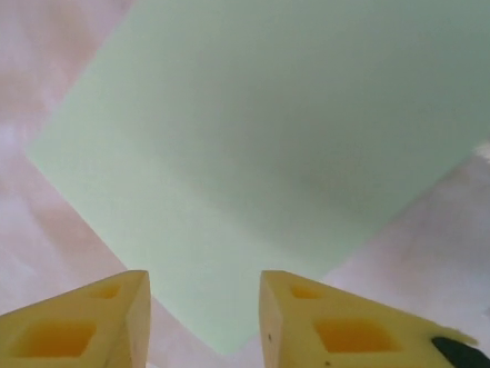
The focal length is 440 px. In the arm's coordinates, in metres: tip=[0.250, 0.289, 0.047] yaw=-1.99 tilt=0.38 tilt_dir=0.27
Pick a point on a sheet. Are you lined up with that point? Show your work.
Sheet: at (325, 67)
Where the gripper would land: (238, 222)
Gap right in the picture ≈ 0.024 m
Gap up in the picture ≈ 0.047 m
Picture right, in the arm's axes = (cos(yaw), sin(yaw)) = (cos(-1.99), sin(-1.99)) = (-0.407, -0.913)
Picture up, in the arm's axes = (-sin(yaw), cos(yaw)) = (0.913, -0.407)
Move = gap right × picture right + gap up × picture up = 0.024 × (-0.407, -0.913) + 0.047 × (0.913, -0.407) = (0.033, -0.041) m
New position = tip + move = (0.250, 0.289) + (0.033, -0.041) = (0.283, 0.248) m
Length of the move = √(0.033² + (-0.041)²) = 0.053 m
Lined up (within 0.02 m)? 0.053 ≥ 0.02, so no
